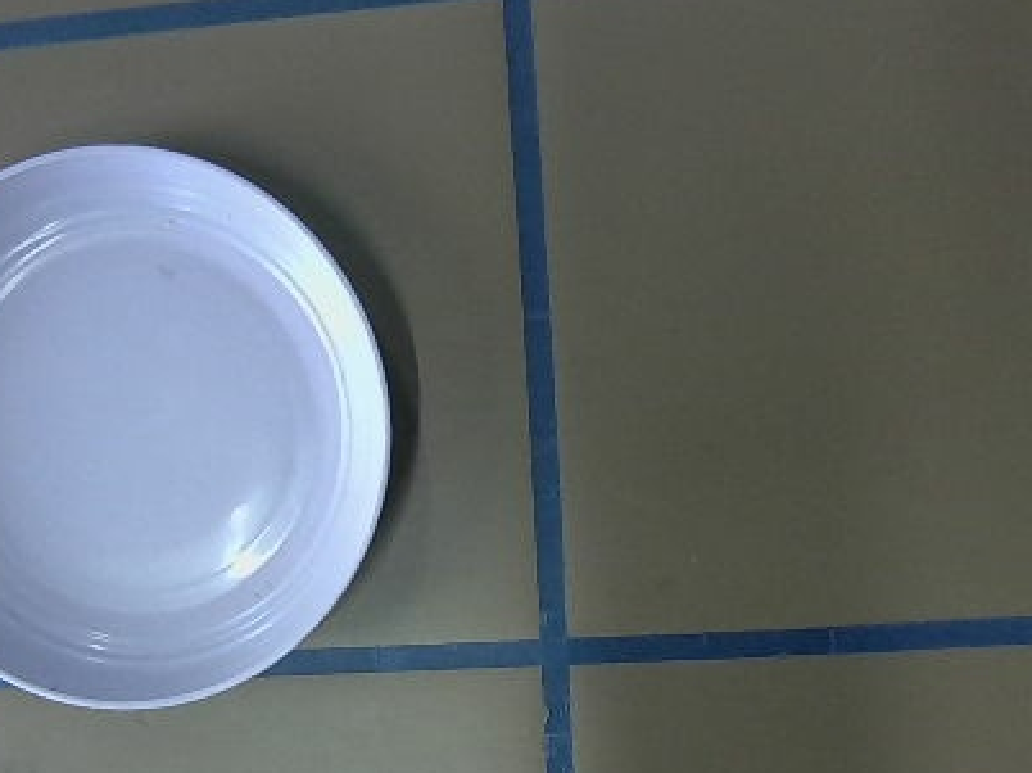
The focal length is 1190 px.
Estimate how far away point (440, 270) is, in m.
0.425
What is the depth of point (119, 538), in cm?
44.5
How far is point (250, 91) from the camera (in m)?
0.428
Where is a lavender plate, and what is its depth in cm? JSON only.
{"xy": [124, 430], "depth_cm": 44.1}
